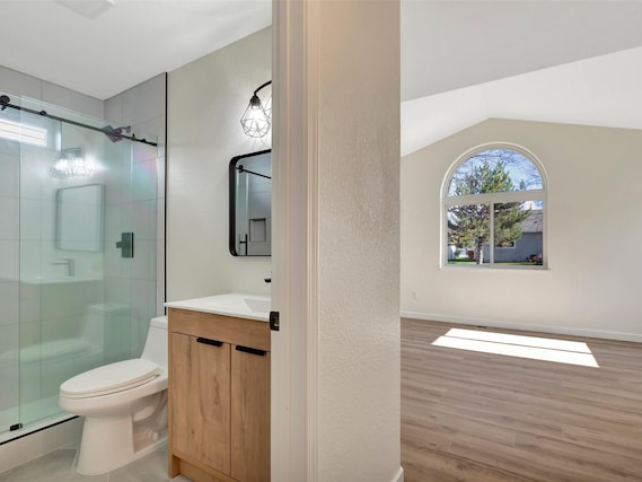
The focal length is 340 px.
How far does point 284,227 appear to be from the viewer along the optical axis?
102 centimetres

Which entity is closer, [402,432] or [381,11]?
[381,11]

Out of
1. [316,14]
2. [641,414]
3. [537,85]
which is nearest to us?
[316,14]

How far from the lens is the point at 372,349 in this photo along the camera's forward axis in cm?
134

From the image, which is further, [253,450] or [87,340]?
[87,340]

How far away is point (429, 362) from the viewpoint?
338 cm

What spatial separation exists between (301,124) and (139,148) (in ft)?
6.99

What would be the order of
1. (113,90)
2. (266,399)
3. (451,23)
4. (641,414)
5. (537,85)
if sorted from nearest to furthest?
(266,399) → (451,23) → (641,414) → (113,90) → (537,85)

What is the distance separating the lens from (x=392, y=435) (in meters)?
1.51

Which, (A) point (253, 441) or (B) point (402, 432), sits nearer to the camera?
(A) point (253, 441)

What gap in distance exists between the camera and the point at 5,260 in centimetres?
216

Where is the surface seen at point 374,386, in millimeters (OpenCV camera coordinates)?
(209, 572, 1349)

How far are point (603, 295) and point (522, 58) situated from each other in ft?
11.4

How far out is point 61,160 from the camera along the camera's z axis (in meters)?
2.33

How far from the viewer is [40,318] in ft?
7.51

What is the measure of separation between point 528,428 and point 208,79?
10.1 ft

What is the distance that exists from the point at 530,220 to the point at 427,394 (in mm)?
3352

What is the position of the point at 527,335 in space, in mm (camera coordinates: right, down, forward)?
(2627, 1205, 4335)

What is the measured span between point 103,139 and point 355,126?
213cm

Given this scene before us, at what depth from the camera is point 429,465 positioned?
5.93 feet

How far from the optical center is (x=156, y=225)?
103 inches

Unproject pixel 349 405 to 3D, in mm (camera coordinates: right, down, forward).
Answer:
(98, 570, 1190)

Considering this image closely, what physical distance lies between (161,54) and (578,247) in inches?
197
